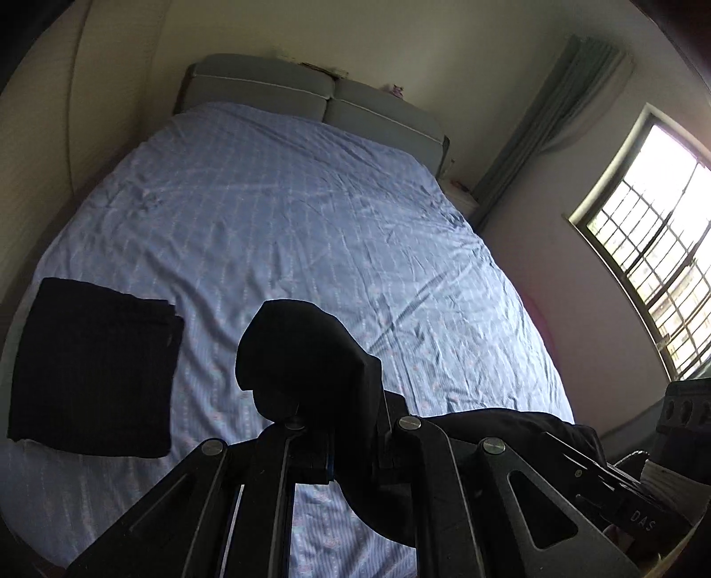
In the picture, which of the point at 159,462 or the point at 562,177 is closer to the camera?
the point at 159,462

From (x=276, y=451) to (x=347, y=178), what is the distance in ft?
3.790

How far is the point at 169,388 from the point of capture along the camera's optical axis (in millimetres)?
301

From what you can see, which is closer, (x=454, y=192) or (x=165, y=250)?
(x=165, y=250)

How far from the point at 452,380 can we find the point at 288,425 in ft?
1.970

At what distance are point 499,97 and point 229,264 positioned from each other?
7.873 ft

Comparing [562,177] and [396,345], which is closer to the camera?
[396,345]

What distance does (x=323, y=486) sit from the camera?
361 millimetres

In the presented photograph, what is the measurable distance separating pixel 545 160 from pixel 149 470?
263.5 cm

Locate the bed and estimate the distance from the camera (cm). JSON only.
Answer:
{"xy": [311, 231], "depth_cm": 74.2}

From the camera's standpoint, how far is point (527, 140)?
1.544 m

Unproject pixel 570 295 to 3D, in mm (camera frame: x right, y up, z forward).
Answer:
(1460, 47, 1392)

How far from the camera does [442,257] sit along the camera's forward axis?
0.971 m

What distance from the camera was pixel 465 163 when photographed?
2.062 metres

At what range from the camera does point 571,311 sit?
1.375m

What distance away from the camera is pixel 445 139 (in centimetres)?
171.5

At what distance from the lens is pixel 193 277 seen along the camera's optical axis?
49.4 cm

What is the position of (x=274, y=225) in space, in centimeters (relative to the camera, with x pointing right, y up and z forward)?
(-21.0, 20.9, 69.9)
